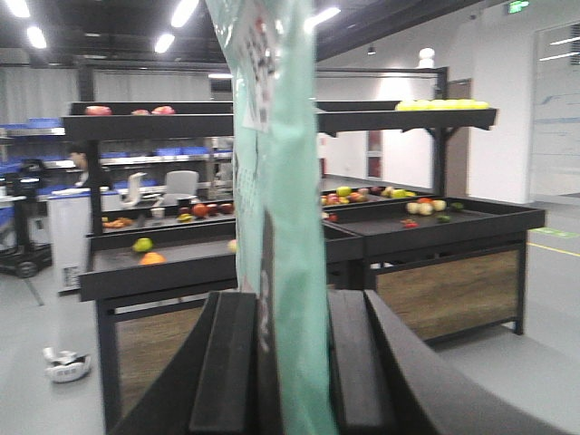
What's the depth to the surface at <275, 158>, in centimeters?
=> It's about 8.3 cm away.
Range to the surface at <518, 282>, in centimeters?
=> Looks like 243.6 cm.
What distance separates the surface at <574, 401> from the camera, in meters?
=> I'd say 1.900 m.
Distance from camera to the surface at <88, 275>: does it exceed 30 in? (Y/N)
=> Y
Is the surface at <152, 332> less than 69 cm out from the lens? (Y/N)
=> N
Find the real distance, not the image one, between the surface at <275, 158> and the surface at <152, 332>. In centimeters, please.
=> Just about 178.5 cm.
